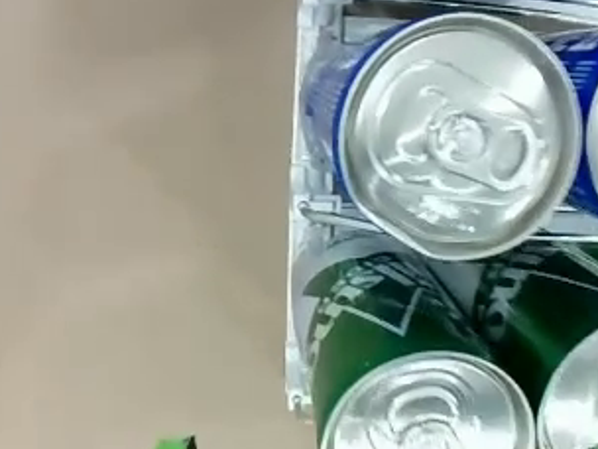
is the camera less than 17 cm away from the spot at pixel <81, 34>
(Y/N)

N

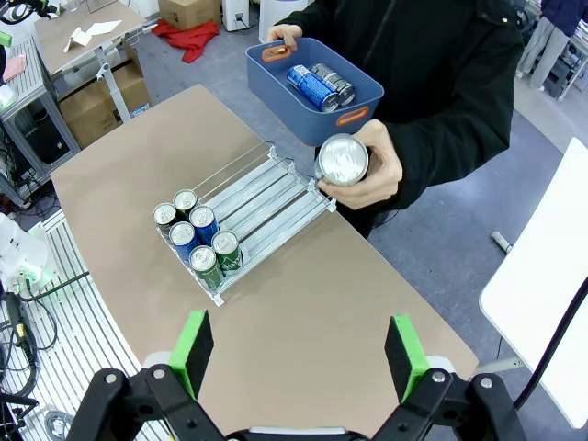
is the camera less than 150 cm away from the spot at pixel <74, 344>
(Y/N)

Y

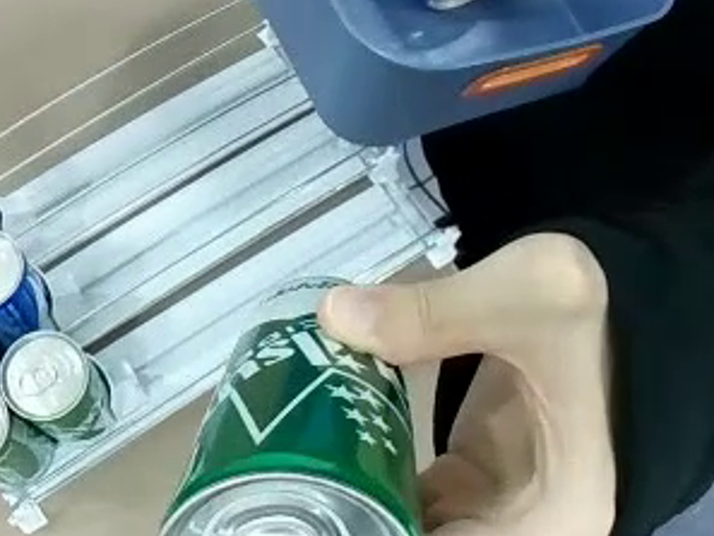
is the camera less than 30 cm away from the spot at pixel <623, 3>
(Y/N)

N

